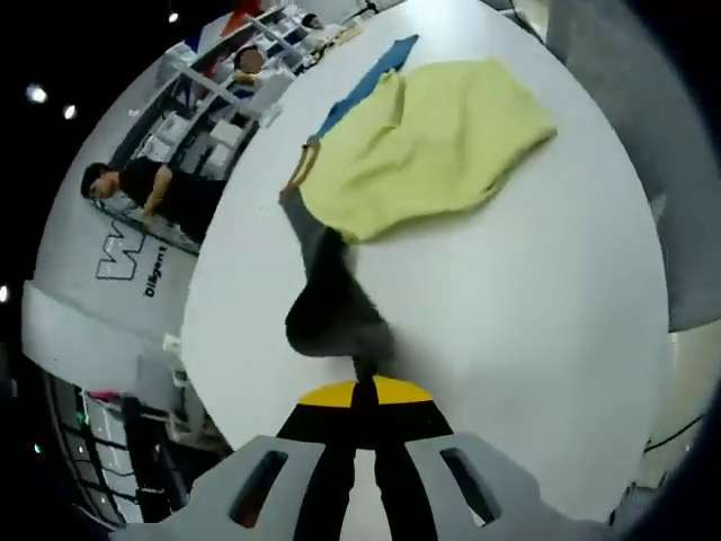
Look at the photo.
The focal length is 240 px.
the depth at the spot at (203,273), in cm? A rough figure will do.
68
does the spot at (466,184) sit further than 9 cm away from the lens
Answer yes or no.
yes
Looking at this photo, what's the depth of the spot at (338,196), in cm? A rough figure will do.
29
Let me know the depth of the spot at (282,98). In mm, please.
1027
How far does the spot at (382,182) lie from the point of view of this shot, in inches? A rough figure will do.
10
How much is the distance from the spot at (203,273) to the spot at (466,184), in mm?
812
